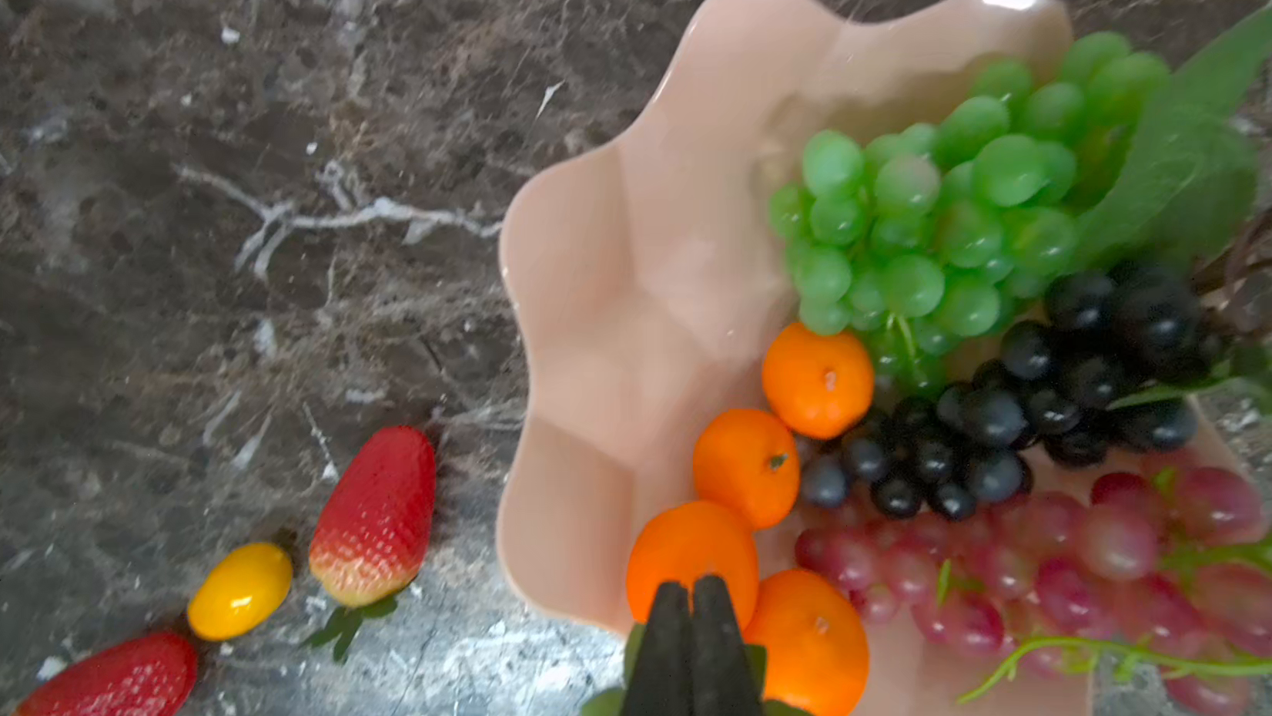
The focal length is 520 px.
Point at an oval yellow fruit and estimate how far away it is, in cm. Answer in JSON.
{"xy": [243, 591], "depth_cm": 19.6}
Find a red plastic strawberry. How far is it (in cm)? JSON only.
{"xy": [366, 552], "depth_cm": 18.8}
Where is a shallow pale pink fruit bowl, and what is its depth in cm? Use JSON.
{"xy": [644, 276], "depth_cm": 19.7}
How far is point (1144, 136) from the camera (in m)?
0.131
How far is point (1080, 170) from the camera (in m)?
0.156
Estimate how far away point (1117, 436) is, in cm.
16.8
